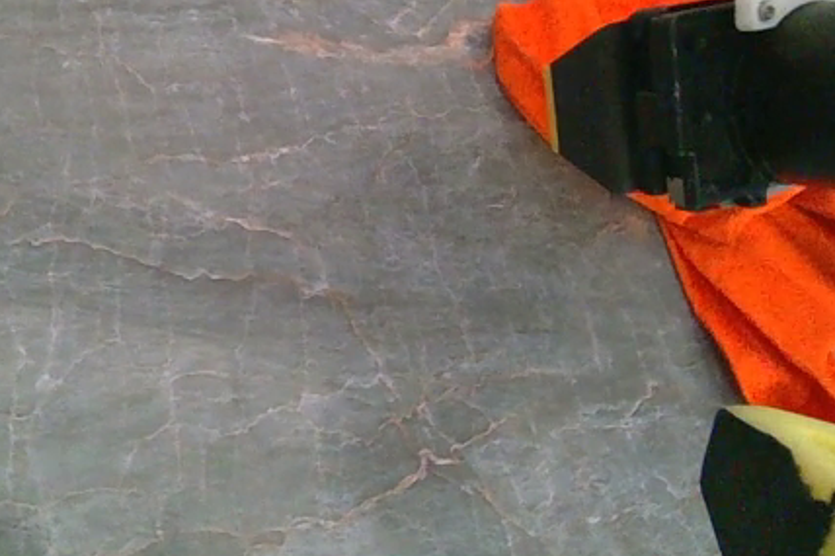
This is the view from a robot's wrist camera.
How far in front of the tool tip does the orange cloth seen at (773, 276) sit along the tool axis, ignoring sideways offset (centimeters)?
20.9 centimeters
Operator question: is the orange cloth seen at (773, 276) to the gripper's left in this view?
no
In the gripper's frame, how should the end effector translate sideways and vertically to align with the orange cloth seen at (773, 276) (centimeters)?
right 19.4 centimeters, down 11.4 centimeters
